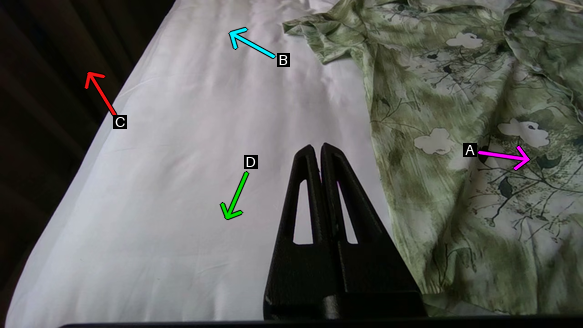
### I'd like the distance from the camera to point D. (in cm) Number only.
32.1

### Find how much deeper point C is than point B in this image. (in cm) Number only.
56.8

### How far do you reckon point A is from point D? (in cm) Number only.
33.1

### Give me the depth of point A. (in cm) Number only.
32.0

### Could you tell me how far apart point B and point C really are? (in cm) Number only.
88.0

